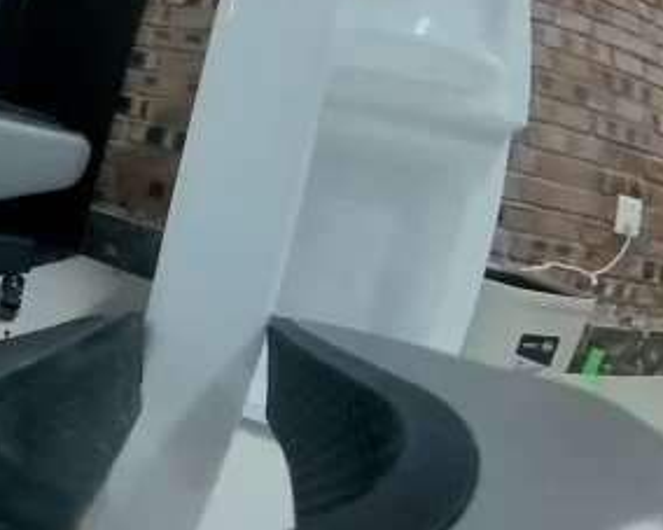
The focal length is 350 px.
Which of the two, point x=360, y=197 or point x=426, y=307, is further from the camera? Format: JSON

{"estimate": "point x=426, y=307"}

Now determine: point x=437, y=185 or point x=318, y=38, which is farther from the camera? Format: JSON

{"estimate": "point x=437, y=185"}

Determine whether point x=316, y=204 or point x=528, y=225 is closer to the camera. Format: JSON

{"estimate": "point x=316, y=204"}

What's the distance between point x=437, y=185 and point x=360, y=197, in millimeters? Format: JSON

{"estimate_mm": 81}

